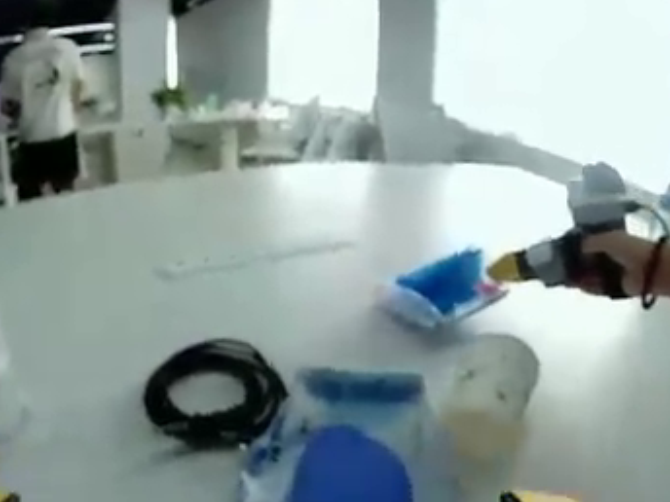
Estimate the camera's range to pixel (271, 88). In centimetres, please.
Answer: 446.3 cm.
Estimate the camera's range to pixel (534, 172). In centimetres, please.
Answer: 225.1 cm.
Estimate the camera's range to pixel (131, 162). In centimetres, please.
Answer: 276.0 cm.
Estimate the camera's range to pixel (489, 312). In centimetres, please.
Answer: 48.4 cm.
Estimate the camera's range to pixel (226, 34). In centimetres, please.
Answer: 495.3 cm.
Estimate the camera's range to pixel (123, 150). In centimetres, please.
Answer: 269.4 cm.
